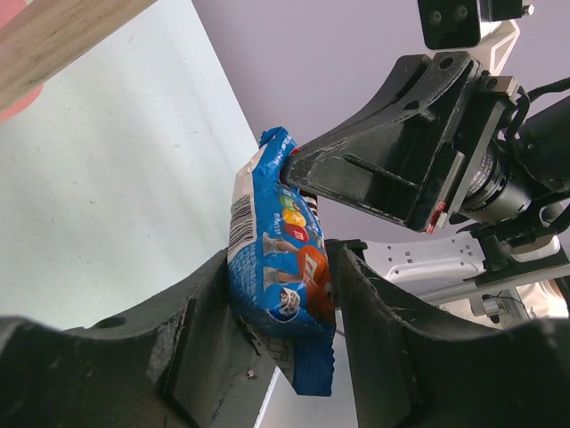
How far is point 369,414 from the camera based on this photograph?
0.096 m

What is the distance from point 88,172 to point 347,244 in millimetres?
303

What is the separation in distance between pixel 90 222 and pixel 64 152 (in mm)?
62

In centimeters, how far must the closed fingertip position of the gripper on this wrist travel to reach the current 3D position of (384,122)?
9.3

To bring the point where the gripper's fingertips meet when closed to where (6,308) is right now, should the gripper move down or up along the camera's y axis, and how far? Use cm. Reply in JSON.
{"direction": "down", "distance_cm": 3.9}

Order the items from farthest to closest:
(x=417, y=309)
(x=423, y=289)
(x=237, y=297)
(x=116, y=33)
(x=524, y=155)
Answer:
(x=423, y=289)
(x=116, y=33)
(x=524, y=155)
(x=237, y=297)
(x=417, y=309)

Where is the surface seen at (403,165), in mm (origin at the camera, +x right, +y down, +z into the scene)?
(68, -30, 205)

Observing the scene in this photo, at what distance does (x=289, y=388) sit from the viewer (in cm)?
47.9

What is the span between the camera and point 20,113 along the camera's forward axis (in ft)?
0.858

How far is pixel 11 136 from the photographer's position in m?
0.250

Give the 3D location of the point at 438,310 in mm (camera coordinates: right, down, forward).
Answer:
(36, 23, 84)

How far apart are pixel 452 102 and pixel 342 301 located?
13.3 cm

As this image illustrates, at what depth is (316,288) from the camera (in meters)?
0.120

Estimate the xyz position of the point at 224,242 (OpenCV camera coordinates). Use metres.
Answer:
(-0.085, 0.034, 0.468)

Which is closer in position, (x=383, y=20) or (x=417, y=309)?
(x=417, y=309)

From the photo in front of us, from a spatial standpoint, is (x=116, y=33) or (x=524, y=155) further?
(x=116, y=33)

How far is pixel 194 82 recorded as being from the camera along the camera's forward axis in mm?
544

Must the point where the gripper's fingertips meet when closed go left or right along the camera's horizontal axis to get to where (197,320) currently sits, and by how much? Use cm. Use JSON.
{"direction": "left", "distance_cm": 2.2}

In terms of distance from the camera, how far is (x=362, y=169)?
0.192 metres

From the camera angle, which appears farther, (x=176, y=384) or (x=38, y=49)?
(x=38, y=49)

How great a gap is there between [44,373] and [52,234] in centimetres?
25.7

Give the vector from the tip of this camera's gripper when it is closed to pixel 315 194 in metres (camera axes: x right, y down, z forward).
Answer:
(0.016, -0.029, 0.036)

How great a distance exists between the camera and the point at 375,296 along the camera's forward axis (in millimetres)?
93

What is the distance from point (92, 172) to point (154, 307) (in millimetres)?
265

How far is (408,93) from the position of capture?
0.649ft

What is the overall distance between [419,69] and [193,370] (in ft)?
0.671

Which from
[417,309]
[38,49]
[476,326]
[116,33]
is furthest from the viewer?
[116,33]
